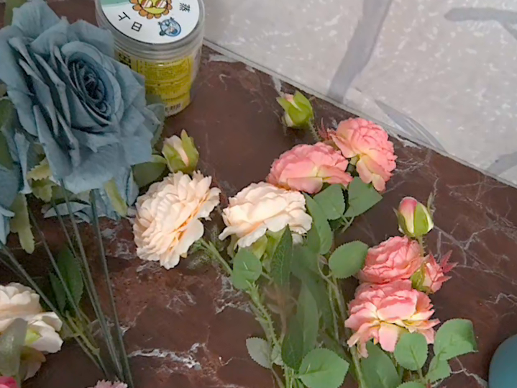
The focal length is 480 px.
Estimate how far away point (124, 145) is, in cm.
31.8
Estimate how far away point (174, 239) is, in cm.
36.7
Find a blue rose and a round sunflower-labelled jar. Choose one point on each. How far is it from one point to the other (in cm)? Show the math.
Blue rose: at (78, 97), depth ≈ 27.6 cm
Round sunflower-labelled jar: at (149, 7), depth ≈ 38.3 cm
Difference in the image plane ≈ 9.7 cm
Depth difference = 38.3 - 27.6 = 10.7 cm
Total distance = √(difference in the image plane² + depth difference²) = √(9.7² + 10.7²) = 14.4 cm
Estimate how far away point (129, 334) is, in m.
0.373
